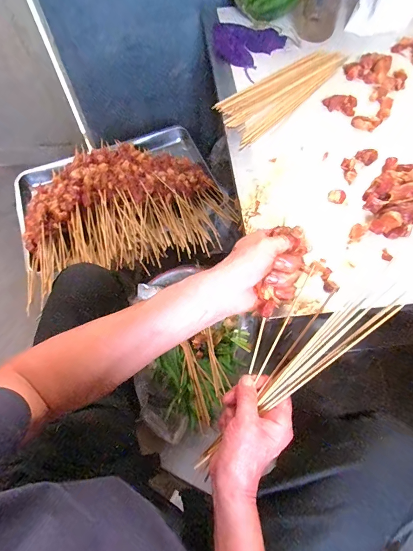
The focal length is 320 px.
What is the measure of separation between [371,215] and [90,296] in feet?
1.455

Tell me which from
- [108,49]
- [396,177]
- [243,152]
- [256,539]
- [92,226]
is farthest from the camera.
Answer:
[108,49]

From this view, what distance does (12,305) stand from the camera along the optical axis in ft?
3.211

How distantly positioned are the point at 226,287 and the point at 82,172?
1.613 feet

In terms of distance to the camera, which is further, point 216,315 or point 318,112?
point 318,112

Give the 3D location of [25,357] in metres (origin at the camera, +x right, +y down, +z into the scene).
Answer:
(-0.182, 0.082, 0.323)

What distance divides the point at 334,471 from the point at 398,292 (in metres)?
0.225

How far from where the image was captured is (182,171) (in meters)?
0.748

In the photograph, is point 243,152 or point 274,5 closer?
point 243,152

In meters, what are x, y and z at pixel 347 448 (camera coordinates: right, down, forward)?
(0.159, 0.195, 0.367)

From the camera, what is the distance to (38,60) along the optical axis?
1027mm

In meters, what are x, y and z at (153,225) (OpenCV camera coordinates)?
(-0.116, -0.109, 0.701)

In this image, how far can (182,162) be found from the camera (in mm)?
771

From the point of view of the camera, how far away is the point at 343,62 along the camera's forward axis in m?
0.643

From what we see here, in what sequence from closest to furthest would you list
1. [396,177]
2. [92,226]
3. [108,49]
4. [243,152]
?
[396,177] < [243,152] < [92,226] < [108,49]

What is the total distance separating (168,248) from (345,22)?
65.1cm

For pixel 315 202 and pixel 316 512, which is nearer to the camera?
pixel 316 512

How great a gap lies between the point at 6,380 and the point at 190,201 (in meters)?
0.525

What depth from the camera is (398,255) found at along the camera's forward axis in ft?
1.445

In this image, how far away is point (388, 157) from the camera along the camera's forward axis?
511 millimetres

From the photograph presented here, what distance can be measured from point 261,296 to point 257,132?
0.345m

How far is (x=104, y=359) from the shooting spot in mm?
329

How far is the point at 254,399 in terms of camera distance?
0.359 metres
